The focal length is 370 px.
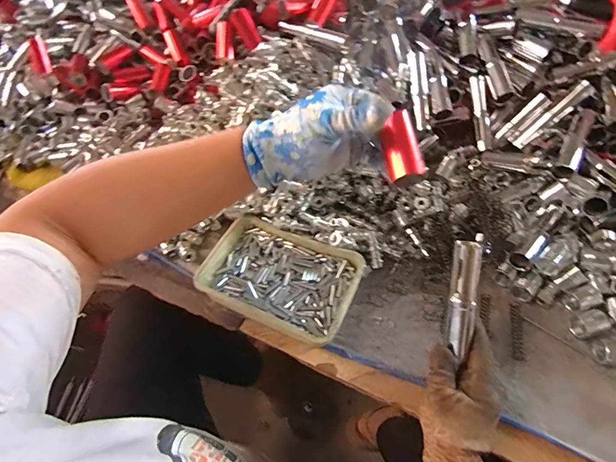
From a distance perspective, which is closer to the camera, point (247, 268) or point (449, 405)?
point (449, 405)

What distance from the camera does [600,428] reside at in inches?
15.93

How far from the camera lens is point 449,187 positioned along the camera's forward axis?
569mm

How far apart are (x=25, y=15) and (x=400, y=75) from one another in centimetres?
78.2

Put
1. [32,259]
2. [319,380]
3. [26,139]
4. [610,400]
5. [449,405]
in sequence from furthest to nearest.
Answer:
1. [319,380]
2. [26,139]
3. [610,400]
4. [449,405]
5. [32,259]

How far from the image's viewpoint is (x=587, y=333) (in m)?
0.450

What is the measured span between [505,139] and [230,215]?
45.8 centimetres

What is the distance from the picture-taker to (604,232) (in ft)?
1.635

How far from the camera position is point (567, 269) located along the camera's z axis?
486 mm

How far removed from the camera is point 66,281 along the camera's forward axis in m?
0.297

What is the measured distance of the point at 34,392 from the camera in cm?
25.8

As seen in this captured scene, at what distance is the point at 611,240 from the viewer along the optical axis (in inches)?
19.19

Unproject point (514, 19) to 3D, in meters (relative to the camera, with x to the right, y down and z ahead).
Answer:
(0.329, -0.337, 0.582)

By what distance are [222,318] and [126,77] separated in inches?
19.92

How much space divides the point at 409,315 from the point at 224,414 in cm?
64.5

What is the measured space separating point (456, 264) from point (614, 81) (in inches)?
18.82

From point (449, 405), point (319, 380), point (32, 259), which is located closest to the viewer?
point (32, 259)

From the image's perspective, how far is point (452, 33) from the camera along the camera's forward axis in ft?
2.008

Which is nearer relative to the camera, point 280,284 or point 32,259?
point 32,259

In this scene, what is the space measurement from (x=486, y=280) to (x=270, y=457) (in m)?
0.715

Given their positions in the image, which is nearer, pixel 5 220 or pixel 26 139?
pixel 5 220

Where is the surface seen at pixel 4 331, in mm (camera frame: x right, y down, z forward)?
(-202, 67, 243)

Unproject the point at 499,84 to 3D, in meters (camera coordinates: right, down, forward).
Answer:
(0.301, -0.230, 0.573)
